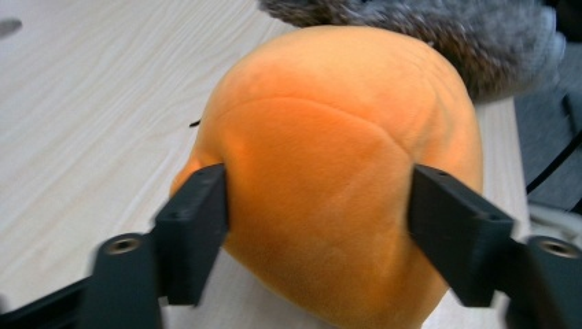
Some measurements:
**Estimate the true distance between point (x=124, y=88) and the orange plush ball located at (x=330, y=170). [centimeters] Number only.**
24.5

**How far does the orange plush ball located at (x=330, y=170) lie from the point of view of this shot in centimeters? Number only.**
8.2

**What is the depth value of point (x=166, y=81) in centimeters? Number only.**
26.2

